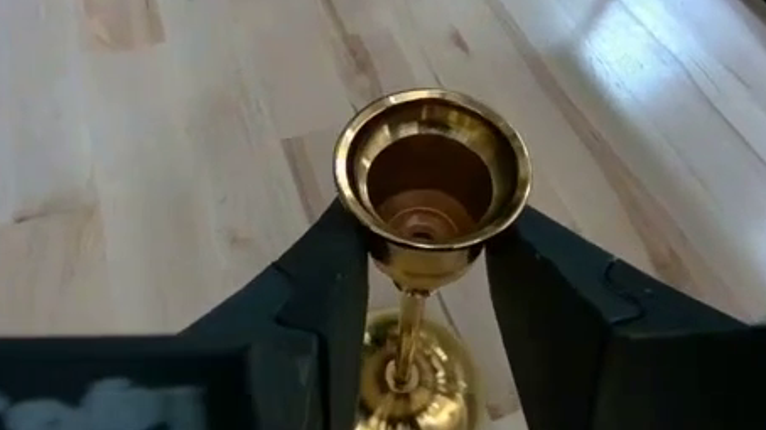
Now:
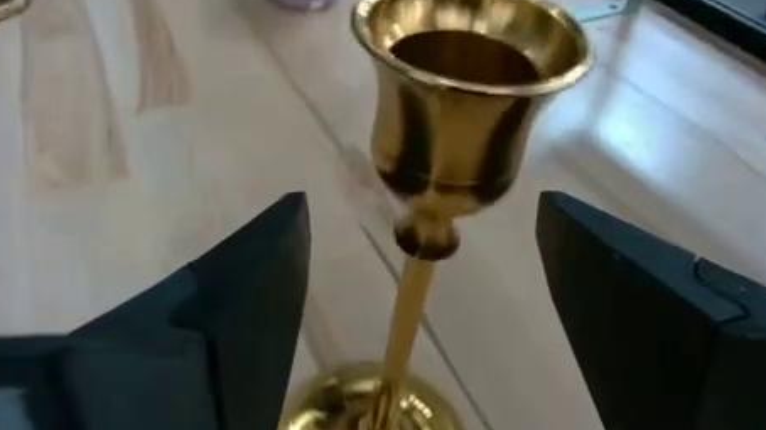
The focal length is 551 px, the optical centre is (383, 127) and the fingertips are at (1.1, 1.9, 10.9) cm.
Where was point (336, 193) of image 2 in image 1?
[336, 76]
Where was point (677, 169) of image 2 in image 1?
[637, 88]
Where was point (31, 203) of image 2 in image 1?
[85, 59]
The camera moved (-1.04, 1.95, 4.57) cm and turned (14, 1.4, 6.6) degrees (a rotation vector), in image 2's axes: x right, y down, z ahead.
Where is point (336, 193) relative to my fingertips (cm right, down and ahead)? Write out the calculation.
Match in image 1: (336, 76)
Lens distortion: small
Without the rotation = (336, 76) rotated by (-14, -1.4, -6.6) degrees = (324, 218)
Disparity in y = 218 − 193 = 25 px
Pixels from centre = 218 − 127 = 91 px
Depth = (focal length × move down − pixels from centre × move ahead) ÷ disparity = (551 × 1.95 − 91 × 4.57) ÷ 25 = (1074.45 − 415.87) ÷ 25 = 658.58 ÷ 25 = 26.3 cm
Right of the camera = (x − centre x) × depth ÷ focal length = (336 − 383) × 26.3 ÷ 551 = -2.2 cm
Down from the camera = (y − centre y) × depth ÷ focal length = (193 − 127) × 26.3 ÷ 551 = 3.2 cm
Offset = (right, down, depth) − fingertips = (-2.2, 3.2, 26.3) − (1.1, 1.9, 10.9) = (-3.3, 1.3, 15.4) cm
Between the fingers? no
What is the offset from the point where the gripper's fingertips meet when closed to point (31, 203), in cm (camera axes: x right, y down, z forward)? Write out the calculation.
Match in image 1: (85, 59)
Lens distortion: small
Without the rotation = (85, 59) rotated by (-14, -1.4, -6.6) degrees = (67, 230)
Disparity in x = 67 − 31 = 36 px
Pixels from centre = 67 − 383 = -316 px
Depth = (focal length × move right − pixels from centre × move ahead) ÷ disparity = (551 × (-1.04) − (-316) × 4.57) ÷ 36 = (-573.04 − (-1444.12)) ÷ 36 = 871.08 ÷ 36 = 24.2 cm
Right of the camera ≈ -15.7 cm
Down from the camera ≈ 3.3 cm
Offset = (right, down, depth) − fingertips = (-15.7, 3.3, 24.2) − (1.1, 1.9, 10.9) = (-16.8, 1.4, 13.3) cm
Between the fingers? no
